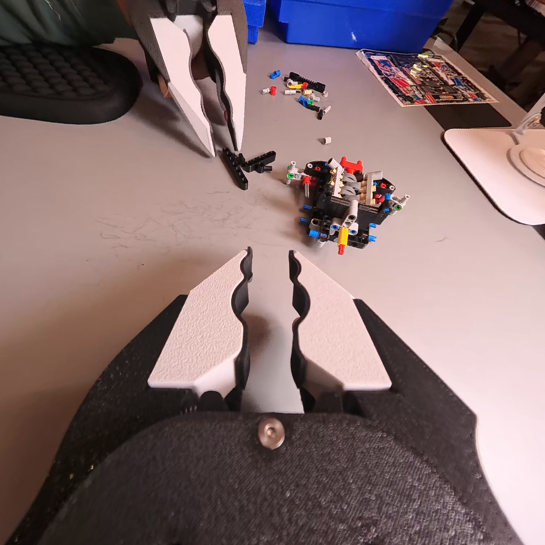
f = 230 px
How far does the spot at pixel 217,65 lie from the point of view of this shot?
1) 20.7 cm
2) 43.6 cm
1) 20.7 cm
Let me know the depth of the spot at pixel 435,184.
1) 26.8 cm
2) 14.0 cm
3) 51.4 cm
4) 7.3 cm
1) 26.8 cm
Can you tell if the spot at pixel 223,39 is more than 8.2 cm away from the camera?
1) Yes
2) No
1) Yes
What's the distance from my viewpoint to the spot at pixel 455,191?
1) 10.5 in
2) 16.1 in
1) 10.5 in
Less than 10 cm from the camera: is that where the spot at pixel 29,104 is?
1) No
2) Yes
1) No
